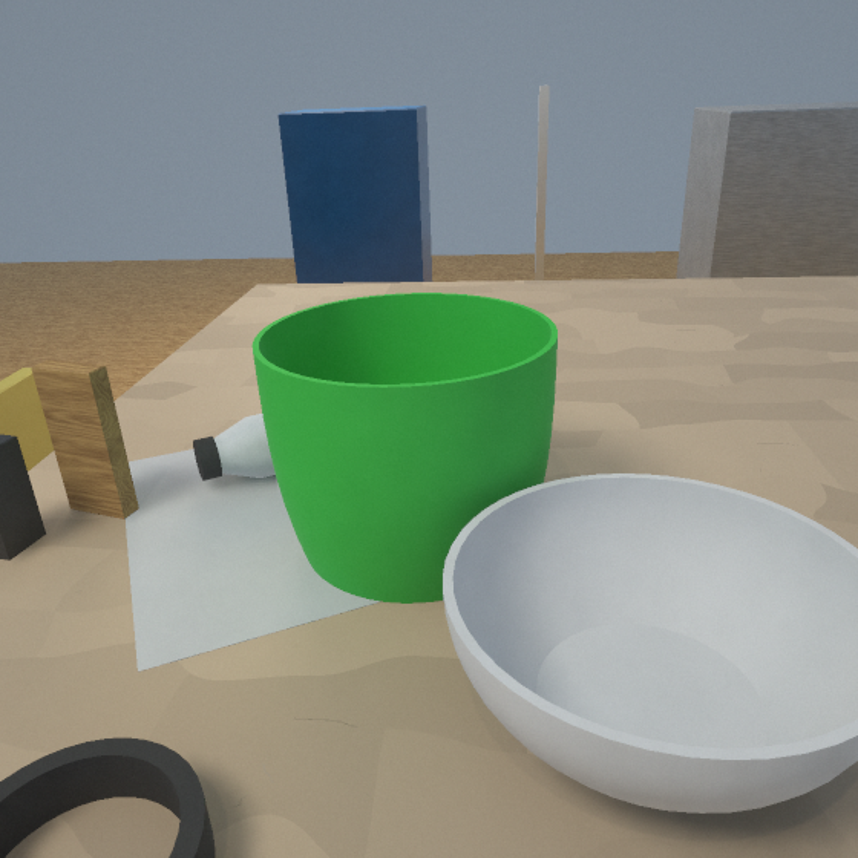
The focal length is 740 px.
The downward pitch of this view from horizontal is 25°.
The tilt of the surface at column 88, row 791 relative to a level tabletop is 90°.
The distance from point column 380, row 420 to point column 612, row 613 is 0.159 m.
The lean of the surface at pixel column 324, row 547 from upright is 11°.
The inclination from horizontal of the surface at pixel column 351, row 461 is 88°.
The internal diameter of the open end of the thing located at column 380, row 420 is 0.163 m.
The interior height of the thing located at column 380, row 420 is 0.127 m.
